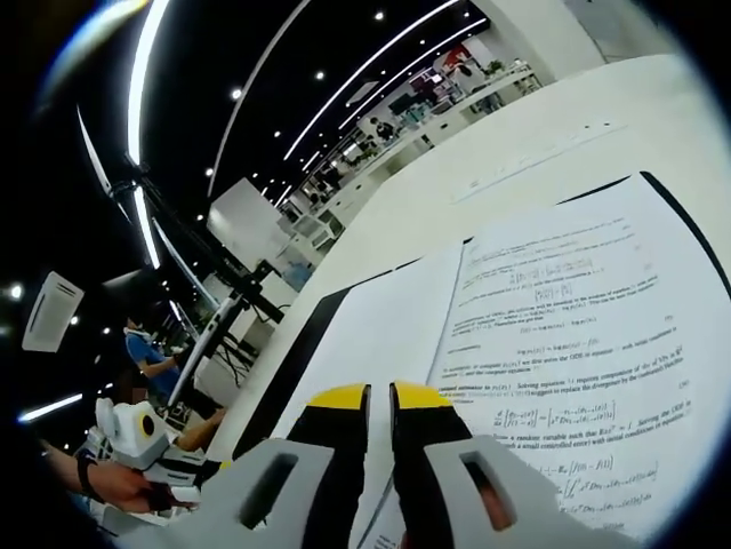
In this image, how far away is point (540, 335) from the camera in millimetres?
99

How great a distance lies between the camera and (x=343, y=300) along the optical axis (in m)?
0.352

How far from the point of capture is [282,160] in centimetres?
479.2

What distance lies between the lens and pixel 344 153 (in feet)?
16.009

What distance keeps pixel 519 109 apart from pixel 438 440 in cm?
74.0

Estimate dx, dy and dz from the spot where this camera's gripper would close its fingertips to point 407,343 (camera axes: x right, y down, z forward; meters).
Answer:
(0.021, -0.015, 0.050)

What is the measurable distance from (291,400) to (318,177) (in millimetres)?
5283

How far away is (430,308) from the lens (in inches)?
7.30

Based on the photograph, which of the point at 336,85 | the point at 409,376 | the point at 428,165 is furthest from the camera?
the point at 336,85

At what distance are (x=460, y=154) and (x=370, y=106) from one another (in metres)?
5.827

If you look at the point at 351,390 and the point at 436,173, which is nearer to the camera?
the point at 351,390

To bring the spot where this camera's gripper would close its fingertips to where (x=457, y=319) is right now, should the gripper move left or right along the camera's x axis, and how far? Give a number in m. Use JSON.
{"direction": "right", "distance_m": 0.052}

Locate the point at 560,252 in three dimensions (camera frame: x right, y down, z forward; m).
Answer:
(0.118, -0.018, 0.120)

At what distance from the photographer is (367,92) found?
175.73 inches

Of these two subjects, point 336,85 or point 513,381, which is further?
point 336,85

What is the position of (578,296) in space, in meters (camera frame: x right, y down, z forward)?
(0.107, 0.008, 0.093)

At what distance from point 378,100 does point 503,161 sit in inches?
240.21

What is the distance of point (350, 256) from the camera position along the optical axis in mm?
499

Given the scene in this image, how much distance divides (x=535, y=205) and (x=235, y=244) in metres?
4.978

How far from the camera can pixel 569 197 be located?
149 mm

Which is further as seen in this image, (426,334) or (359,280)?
(359,280)

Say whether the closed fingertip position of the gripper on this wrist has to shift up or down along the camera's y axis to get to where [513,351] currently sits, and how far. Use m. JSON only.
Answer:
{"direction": "up", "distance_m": 0.025}

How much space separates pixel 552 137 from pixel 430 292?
0.990 feet

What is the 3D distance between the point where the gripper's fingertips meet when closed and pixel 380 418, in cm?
3.0

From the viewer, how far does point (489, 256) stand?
0.172 m

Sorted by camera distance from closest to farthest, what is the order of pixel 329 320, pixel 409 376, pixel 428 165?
pixel 409 376 < pixel 329 320 < pixel 428 165

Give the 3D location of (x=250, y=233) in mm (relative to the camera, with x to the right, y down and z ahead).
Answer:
(-2304, -870, 4039)
